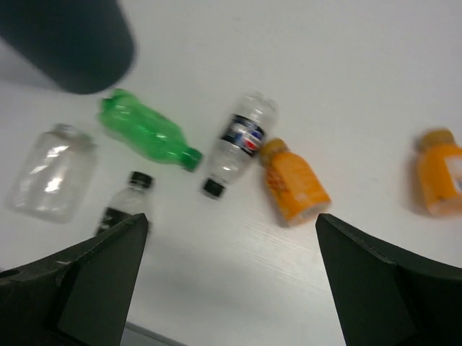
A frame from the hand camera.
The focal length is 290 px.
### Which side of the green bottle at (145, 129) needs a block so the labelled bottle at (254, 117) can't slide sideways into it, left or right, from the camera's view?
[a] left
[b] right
[b] right

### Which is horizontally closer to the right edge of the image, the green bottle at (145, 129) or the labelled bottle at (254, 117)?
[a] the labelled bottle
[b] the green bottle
[a] the labelled bottle

